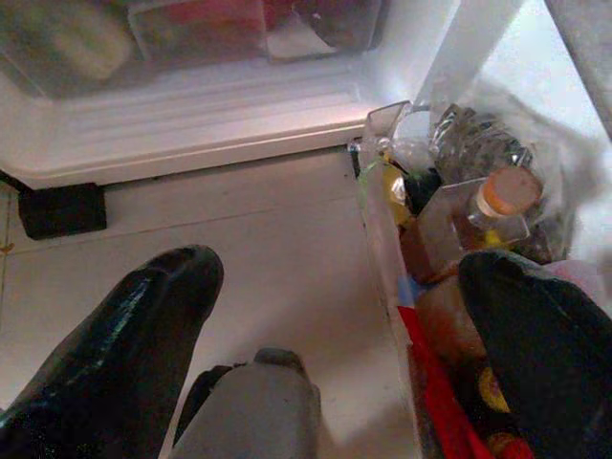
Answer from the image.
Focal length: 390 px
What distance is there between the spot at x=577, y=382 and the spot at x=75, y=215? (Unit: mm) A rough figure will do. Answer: The estimated distance from the spot at x=75, y=215 to the spot at x=577, y=382 is 654 millimetres.
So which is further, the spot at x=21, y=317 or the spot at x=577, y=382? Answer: Of the spot at x=21, y=317 and the spot at x=577, y=382, the camera is farther from the spot at x=21, y=317.
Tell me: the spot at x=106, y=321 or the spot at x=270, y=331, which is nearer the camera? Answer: Comparing the spot at x=106, y=321 with the spot at x=270, y=331, the nearer to the camera is the spot at x=106, y=321.
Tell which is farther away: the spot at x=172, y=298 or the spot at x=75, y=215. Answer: Between the spot at x=75, y=215 and the spot at x=172, y=298, the one that lies farther from the camera is the spot at x=75, y=215.
